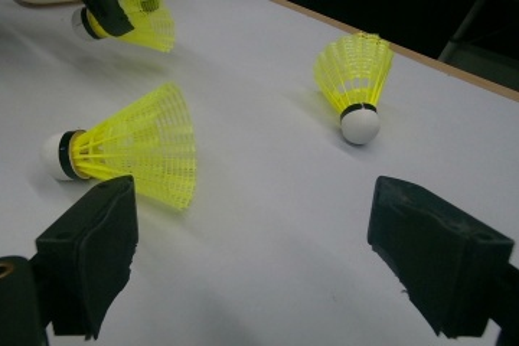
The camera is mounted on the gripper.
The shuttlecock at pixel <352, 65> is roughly 5.2 centimeters across.
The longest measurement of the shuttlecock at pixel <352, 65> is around 7.3 centimeters.
